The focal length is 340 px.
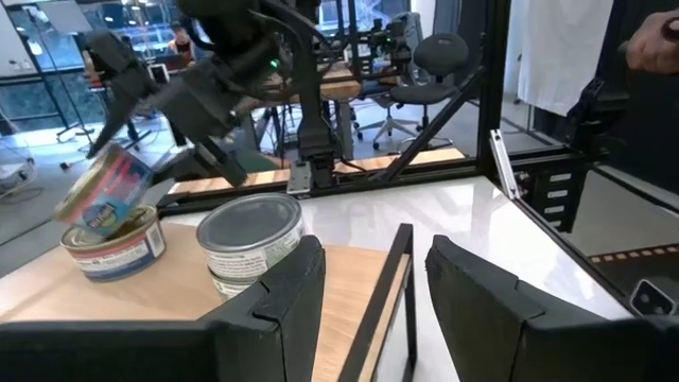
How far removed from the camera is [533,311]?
0.197ft

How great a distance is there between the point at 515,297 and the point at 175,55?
410.8 centimetres

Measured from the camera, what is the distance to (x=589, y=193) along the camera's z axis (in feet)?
7.32

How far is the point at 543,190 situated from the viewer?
2.586ft

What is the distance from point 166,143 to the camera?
11.858ft

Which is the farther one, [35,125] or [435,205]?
[35,125]

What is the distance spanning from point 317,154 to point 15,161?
3.92 metres

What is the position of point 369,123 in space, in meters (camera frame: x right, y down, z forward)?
(0.280, -0.743, 3.602)

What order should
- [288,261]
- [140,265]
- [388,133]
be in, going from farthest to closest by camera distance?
[388,133]
[140,265]
[288,261]

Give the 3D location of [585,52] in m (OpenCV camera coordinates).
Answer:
(1.670, -0.981, 2.345)

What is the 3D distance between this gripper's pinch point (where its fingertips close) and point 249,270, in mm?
175

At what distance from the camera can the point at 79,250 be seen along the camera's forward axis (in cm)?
31.3

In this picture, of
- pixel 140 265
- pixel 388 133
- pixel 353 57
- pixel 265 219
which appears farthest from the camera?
pixel 388 133

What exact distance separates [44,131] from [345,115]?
3540mm

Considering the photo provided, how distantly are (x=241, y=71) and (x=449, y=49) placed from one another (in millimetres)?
2300

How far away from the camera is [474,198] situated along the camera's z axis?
27.14 inches

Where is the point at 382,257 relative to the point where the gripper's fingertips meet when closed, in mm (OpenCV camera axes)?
(27, 39, 210)

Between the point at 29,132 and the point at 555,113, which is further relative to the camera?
the point at 29,132

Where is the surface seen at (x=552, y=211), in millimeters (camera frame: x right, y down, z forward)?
(498, 40, 812)

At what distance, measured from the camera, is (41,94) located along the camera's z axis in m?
3.48

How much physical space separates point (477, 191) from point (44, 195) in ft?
11.26

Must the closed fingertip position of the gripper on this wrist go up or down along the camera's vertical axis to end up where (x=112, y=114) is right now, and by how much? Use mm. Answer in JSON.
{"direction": "up", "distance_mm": 94}

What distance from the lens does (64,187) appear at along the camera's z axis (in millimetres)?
2915

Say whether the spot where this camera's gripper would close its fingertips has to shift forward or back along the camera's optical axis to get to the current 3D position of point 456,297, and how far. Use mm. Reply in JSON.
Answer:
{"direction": "back", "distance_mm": 28}

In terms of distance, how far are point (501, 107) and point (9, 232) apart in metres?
3.05

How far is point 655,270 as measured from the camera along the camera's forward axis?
5.178ft

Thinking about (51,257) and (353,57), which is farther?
(353,57)
